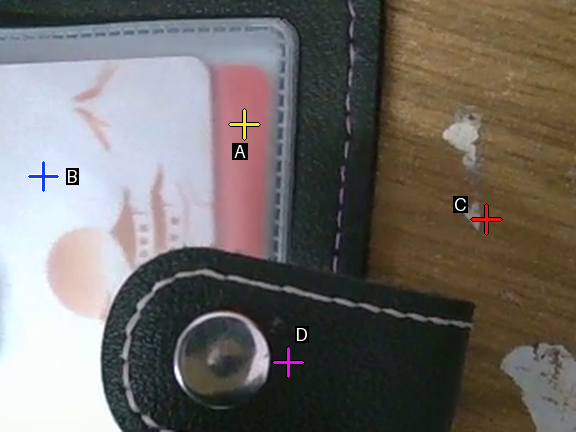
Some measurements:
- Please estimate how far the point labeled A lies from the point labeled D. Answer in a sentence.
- The distance of the point labeled A from the point labeled D is about 3.3 cm.
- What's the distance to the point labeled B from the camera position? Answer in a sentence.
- The camera is separated from the point labeled B by 9.5 cm.
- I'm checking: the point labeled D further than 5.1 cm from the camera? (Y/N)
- Y
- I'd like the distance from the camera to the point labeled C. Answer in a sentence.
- The point labeled C has a depth from the camera of 8.8 cm.
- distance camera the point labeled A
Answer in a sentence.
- The distance from the camera to the point labeled A is 8.9 cm.
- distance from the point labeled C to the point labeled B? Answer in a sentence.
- distance from the point labeled C to the point labeled B is roughly 6.0 cm
